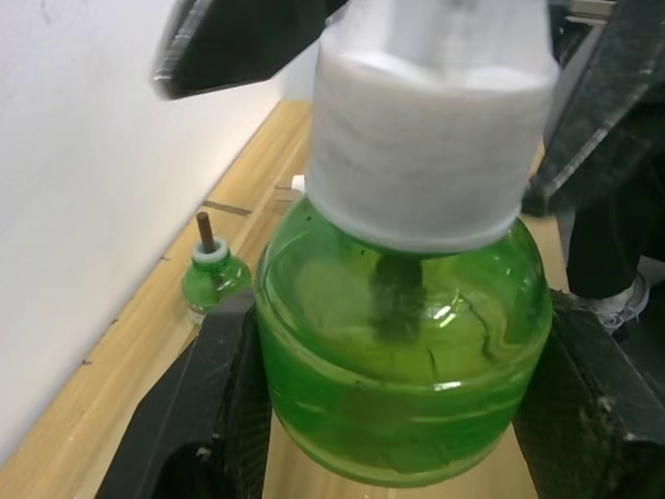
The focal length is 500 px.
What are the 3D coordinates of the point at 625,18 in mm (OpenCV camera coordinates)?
(38, -30, 63)

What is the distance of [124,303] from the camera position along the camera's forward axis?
13.26 inches

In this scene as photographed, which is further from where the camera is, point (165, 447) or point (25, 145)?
point (25, 145)

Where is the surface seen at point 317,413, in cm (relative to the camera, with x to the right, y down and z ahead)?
(-0.2, 2.3, 6.9)

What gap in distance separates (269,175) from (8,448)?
0.905ft

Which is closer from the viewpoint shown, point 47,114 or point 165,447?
point 165,447

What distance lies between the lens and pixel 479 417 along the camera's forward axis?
6.5 cm

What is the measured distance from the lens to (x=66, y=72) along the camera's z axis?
256mm

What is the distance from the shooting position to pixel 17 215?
24.1 centimetres

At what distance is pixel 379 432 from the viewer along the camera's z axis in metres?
0.067

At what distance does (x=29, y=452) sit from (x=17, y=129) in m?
0.161

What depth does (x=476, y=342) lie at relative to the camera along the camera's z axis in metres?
0.061

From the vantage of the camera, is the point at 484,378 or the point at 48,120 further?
the point at 48,120

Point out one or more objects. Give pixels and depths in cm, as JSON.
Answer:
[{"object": "new green bottle", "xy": [402, 345], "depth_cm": 6.0}]

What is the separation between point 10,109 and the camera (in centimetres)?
22.9

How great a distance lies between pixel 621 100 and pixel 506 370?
0.036m

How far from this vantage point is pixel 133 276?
1.118 ft
